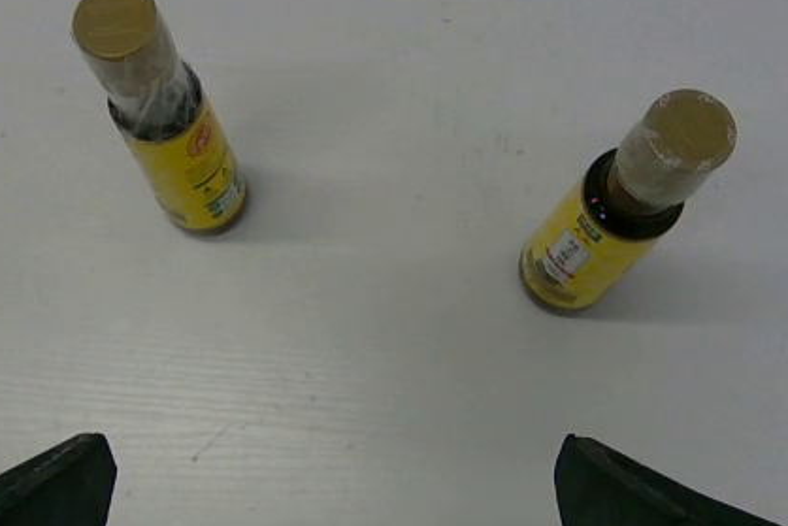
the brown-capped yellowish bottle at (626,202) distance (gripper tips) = 16.0 centimetres
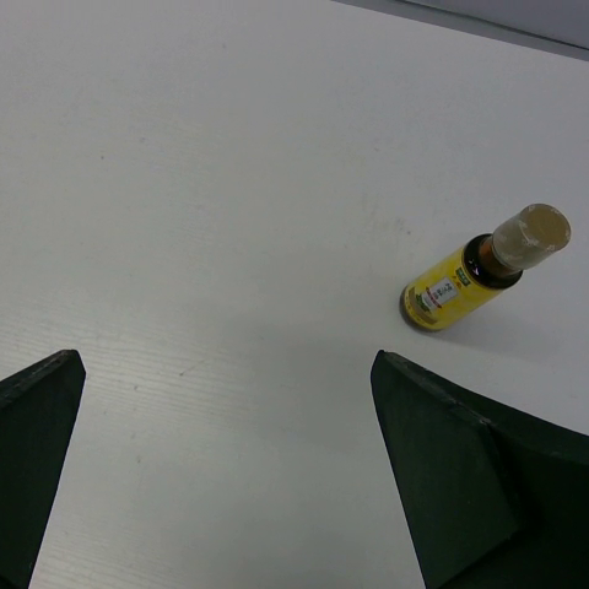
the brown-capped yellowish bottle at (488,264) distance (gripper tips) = 20.5 centimetres
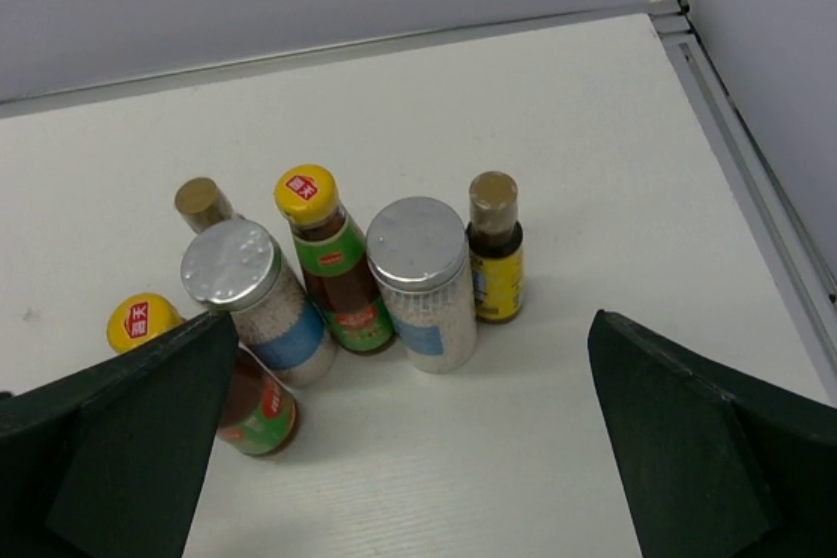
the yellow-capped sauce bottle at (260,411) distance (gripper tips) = 25.6 centimetres
